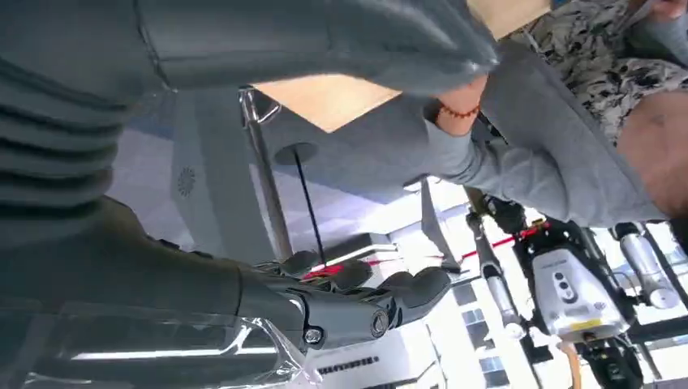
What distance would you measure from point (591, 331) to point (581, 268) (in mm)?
255

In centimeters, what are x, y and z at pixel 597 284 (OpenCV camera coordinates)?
(104.8, 36.3, 143.9)

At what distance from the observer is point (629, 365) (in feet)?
4.78

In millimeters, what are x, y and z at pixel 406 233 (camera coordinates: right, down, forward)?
(1013, 614, 5784)

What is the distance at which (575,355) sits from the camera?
146.7cm

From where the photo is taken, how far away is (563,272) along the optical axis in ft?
4.88

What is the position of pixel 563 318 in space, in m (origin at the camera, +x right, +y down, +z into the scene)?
(0.925, 0.515, 1.470)

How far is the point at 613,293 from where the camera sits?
1.42 metres

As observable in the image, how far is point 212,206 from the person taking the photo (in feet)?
3.48

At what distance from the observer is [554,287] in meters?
1.51

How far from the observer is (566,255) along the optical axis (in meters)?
1.49

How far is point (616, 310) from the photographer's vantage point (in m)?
1.40

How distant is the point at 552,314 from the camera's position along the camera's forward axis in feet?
4.92
